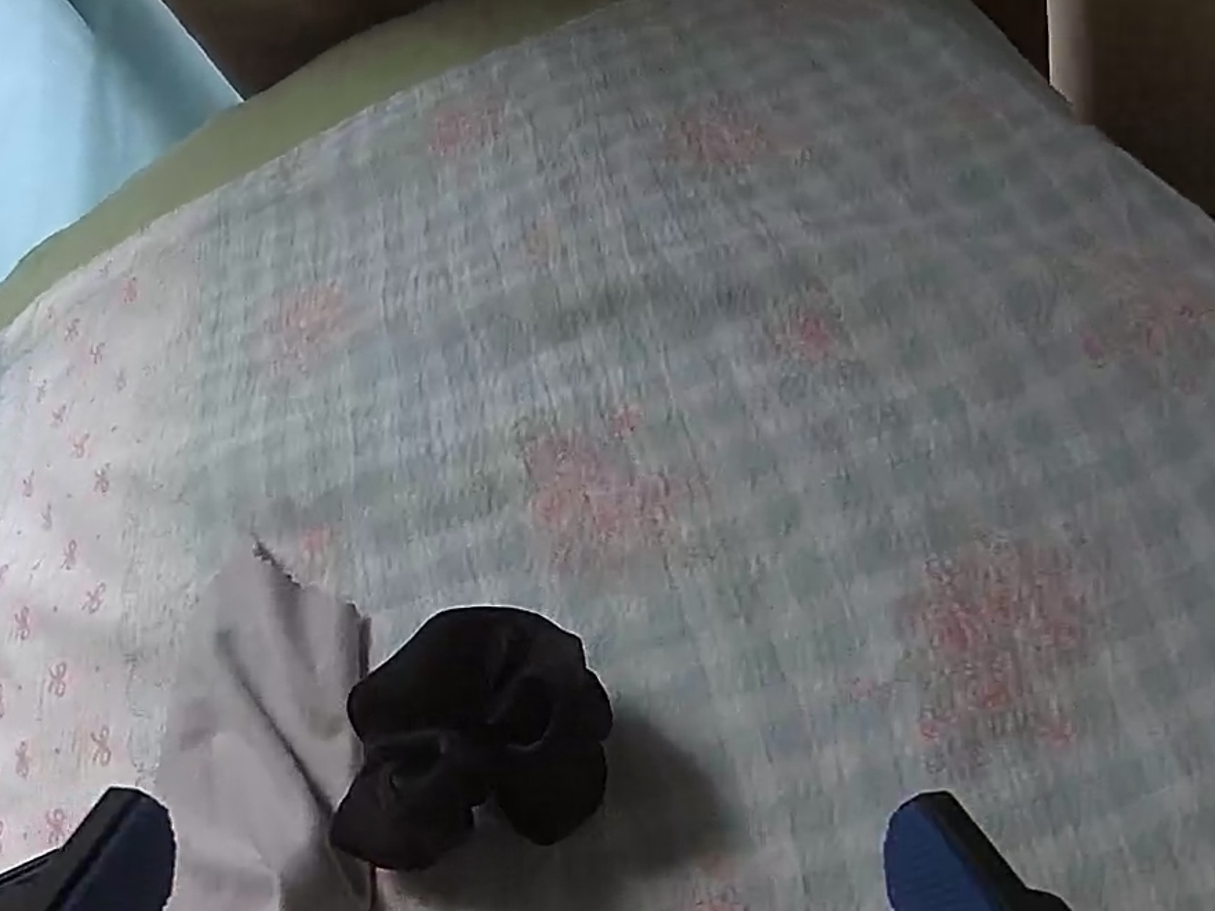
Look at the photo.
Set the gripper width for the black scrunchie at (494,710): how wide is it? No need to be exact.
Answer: Roughly 2 in.
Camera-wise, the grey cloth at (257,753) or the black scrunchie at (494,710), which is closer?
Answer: The black scrunchie.
